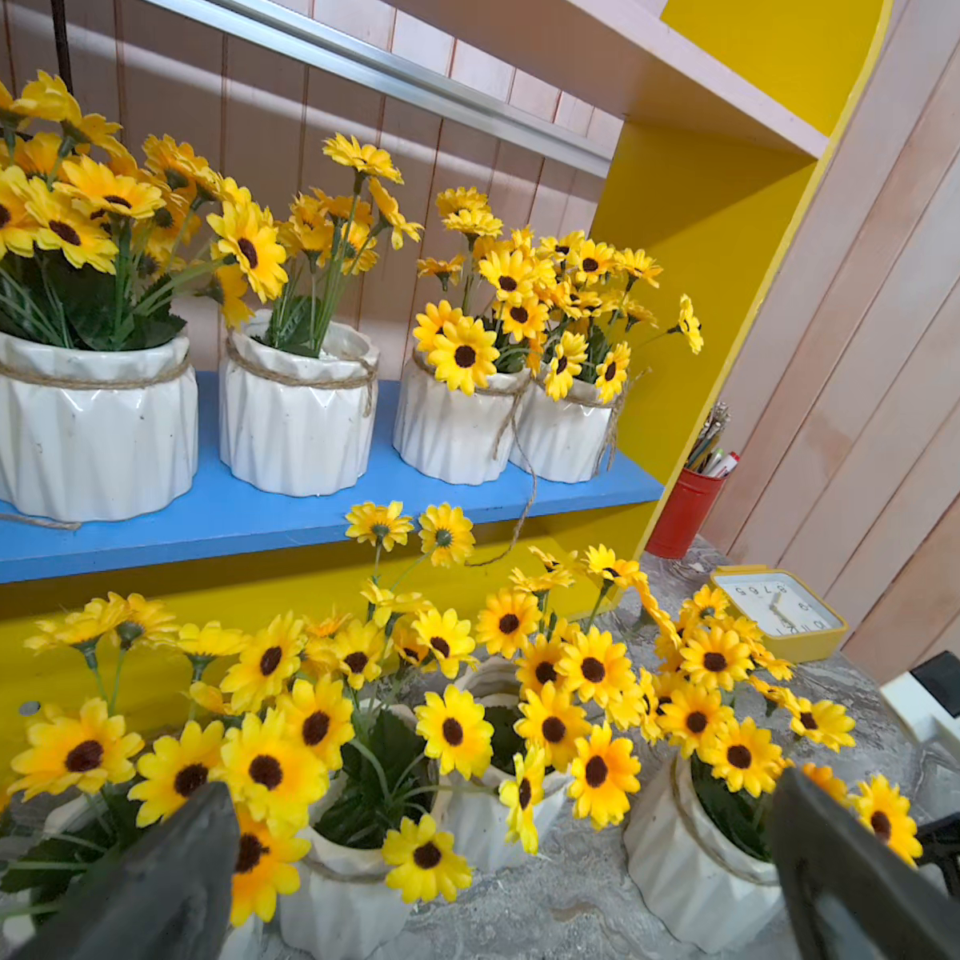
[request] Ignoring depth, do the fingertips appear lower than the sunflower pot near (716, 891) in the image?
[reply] no
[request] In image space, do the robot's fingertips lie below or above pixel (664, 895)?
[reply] above
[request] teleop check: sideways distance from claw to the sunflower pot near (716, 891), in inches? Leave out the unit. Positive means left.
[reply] -4.7
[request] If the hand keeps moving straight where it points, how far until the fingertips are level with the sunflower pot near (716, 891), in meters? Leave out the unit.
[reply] 0.109
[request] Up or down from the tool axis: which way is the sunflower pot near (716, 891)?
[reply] down
